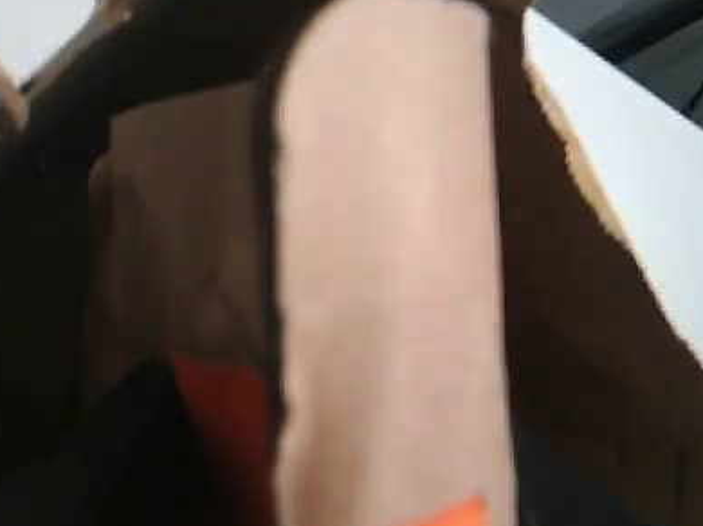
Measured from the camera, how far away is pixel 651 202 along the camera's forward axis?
57.8 cm

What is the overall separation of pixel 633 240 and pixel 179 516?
52.4 cm

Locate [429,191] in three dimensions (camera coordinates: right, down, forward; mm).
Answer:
(7, -6, 77)

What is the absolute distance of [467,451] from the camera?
0.078 meters

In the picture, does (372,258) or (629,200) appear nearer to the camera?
(372,258)

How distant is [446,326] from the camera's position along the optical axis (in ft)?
0.255

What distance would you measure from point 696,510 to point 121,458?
15.0 centimetres

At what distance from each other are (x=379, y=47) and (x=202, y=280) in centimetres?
3.2

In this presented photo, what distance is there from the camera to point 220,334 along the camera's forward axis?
8.8 cm

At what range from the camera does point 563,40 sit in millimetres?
568

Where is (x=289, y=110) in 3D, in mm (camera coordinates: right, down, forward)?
(-5, -12, 71)

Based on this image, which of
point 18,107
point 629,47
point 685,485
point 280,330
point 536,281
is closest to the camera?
point 280,330

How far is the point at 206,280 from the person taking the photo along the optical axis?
91mm

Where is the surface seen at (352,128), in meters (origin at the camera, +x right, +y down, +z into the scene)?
(0.000, -0.011, 0.074)

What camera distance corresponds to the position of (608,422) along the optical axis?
0.228m

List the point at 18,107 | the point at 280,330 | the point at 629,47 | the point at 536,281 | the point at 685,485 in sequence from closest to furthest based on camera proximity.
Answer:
the point at 280,330 < the point at 18,107 < the point at 685,485 < the point at 536,281 < the point at 629,47

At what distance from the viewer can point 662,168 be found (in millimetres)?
587

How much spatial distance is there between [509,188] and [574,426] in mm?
65

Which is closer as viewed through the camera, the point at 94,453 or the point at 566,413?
the point at 94,453

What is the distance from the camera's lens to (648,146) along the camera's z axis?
1.919 ft

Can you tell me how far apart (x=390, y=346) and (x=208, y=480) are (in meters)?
0.033

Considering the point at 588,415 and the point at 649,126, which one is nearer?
the point at 588,415
